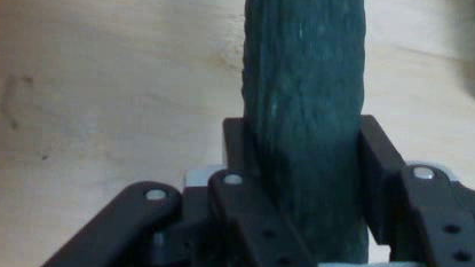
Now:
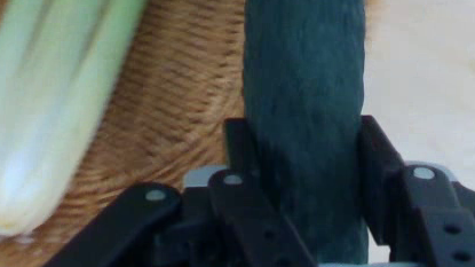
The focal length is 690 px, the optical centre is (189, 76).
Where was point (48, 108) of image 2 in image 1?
out of view
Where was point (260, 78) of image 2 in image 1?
moved
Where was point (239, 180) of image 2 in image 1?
on the gripper
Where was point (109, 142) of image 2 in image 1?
out of view
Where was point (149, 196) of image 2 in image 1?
on the gripper
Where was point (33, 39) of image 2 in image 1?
out of view
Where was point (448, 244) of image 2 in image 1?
on the gripper
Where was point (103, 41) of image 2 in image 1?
out of view
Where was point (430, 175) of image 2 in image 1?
on the gripper
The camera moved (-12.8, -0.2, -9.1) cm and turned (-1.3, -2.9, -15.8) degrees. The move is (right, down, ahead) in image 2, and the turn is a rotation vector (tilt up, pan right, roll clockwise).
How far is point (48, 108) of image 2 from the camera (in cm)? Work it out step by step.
In image 1: out of view, so can't triangulate
Depth by eye: about 32.4 cm
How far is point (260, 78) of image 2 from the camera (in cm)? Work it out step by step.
In image 1: it moved, so can't triangulate
Depth by eye: about 17.9 cm
